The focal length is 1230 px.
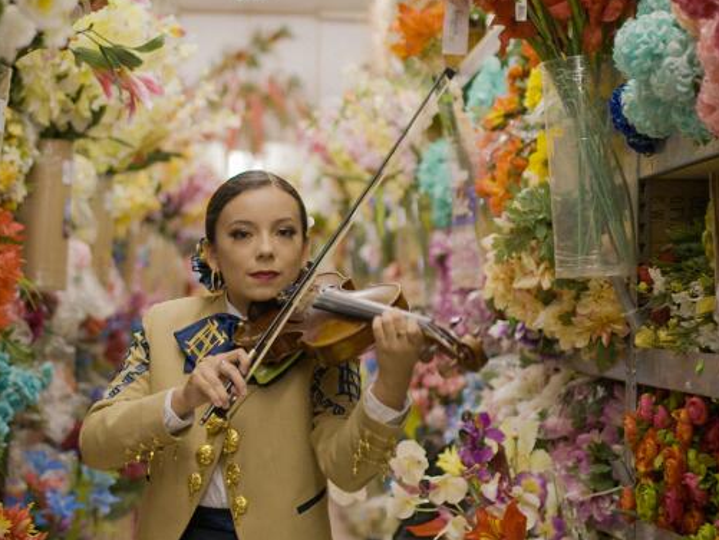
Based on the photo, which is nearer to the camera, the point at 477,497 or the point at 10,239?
the point at 477,497

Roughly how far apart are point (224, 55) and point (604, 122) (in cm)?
693

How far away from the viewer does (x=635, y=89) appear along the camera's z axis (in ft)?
6.76

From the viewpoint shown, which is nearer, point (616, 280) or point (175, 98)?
point (616, 280)

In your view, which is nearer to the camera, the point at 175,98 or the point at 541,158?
the point at 541,158

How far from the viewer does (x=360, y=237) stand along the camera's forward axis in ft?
21.1

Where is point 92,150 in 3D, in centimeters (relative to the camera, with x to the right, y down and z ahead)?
(-97, -44, 445)

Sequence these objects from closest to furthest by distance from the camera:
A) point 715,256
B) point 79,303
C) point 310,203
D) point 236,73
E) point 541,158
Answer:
point 715,256
point 541,158
point 79,303
point 310,203
point 236,73

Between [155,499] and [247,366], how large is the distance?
37cm

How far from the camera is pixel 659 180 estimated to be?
7.87 ft

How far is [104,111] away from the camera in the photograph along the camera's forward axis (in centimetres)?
373

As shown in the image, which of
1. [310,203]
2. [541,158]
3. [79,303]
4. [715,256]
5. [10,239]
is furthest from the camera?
[310,203]

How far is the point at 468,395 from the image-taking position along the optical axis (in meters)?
3.78

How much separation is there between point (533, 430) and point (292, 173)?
202 inches

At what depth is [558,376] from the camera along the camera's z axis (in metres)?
2.94

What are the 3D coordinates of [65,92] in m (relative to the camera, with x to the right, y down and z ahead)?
(-0.86, -0.52, 3.57)

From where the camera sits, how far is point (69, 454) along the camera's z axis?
4264 mm

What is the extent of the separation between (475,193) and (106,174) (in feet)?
6.62

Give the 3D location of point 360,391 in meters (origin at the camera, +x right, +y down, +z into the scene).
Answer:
(0.00, 0.23, 2.35)

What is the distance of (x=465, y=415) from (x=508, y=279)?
419 millimetres

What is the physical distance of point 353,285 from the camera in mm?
2300

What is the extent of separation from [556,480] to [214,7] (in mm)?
7799

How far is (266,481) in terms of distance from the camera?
2260 millimetres
